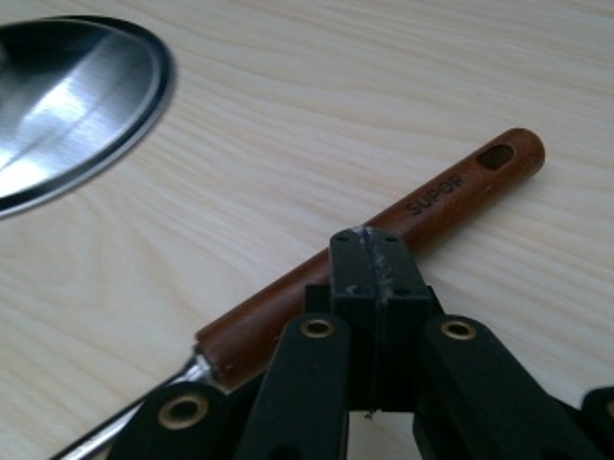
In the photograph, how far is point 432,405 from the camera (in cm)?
6.6

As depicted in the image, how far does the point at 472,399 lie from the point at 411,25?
204mm

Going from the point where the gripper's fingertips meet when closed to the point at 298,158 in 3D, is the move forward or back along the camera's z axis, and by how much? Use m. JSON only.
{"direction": "forward", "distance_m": 0.050}

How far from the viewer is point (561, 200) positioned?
14.0 cm

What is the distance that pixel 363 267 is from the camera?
0.083 meters

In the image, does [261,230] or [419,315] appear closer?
[419,315]

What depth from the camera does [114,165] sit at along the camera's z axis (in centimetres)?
16.8

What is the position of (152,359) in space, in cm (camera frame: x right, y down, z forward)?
(-4.4, 3.7, 11.9)

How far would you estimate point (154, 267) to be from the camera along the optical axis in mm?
138

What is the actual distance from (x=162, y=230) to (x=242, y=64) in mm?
99

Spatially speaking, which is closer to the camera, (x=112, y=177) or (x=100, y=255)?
(x=100, y=255)

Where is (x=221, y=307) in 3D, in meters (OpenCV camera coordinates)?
(-0.026, 0.023, 0.127)

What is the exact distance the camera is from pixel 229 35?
0.218 meters

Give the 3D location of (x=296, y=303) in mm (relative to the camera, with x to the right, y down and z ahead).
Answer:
(-2, 16, 93)

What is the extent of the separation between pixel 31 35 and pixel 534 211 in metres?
0.252

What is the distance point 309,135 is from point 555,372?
0.385 ft

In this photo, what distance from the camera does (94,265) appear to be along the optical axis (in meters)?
0.140

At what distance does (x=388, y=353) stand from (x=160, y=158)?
13.0 cm

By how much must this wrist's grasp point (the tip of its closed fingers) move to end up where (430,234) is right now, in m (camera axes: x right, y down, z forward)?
(0.021, -0.005, 0.001)

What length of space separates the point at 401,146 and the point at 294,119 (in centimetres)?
4.7

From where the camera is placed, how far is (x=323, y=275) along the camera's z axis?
96mm

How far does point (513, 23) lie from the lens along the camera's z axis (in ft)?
0.668

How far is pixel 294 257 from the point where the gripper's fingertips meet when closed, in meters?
0.029

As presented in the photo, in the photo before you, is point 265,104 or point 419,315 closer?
point 419,315

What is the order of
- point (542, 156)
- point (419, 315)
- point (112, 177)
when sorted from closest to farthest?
point (419, 315) < point (542, 156) < point (112, 177)

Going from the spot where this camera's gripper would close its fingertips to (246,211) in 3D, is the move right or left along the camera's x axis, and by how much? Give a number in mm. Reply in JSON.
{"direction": "left", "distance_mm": 34}

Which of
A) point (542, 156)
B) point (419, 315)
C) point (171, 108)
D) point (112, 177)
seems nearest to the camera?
point (419, 315)
